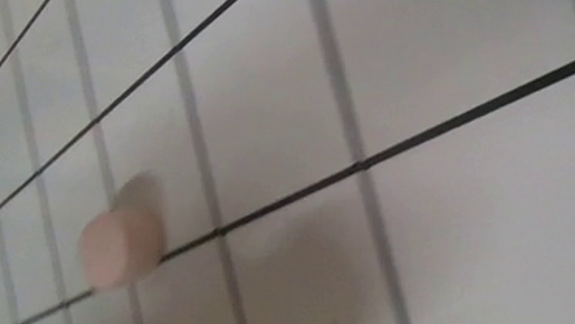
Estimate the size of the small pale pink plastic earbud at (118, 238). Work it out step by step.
Real size ≈ 4.2 cm
Endpoints: (110, 212), (133, 281)
Size in pixels = sqrt((133 - 110)^2 + (281 - 212)^2) = 73 px
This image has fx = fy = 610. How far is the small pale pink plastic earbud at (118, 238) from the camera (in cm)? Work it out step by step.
Distance from the camera = focal length * real size / size in pixels = 610 * 4.2 / 73 = 35.1 cm
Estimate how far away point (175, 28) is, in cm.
31.9
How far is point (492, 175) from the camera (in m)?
0.206
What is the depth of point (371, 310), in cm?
24.7
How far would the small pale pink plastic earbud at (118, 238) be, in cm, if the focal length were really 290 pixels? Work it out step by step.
Distance from the camera = focal length * real size / size in pixels = 290 * 4.2 / 73 = 16.7 cm
